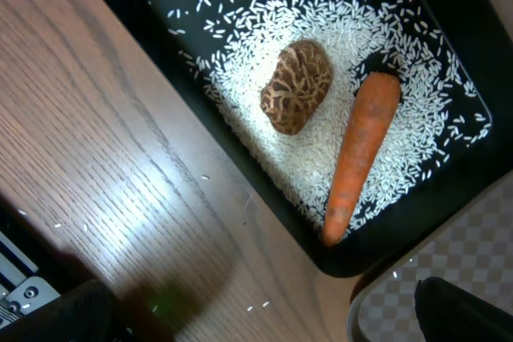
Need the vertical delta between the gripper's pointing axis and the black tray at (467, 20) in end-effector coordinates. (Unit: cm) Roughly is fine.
In the gripper's frame, the black tray at (467, 20)'s up/down displacement from the approach line is 7 cm up.
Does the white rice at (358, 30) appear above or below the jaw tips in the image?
The white rice at (358, 30) appears above the jaw tips in the image.
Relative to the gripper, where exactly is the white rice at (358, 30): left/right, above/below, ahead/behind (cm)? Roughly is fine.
For the jaws to reach the white rice at (358, 30), they need to travel 7 cm to the right, 7 cm up and 19 cm forward.
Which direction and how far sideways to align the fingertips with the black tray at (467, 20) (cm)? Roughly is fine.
Laterally, the black tray at (467, 20) lies away from the gripper tips by 14 cm to the right.
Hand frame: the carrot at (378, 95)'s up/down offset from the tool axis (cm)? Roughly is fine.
The gripper-frame vertical offset from the gripper line to the carrot comes out to 3 cm up.
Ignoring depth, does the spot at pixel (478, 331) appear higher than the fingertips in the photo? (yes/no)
No.
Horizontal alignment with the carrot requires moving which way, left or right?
Relative to the gripper, the carrot is on the right.
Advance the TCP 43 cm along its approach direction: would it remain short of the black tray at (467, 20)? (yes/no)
no
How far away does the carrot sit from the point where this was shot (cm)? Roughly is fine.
The carrot appears at a camera distance of 22 cm.
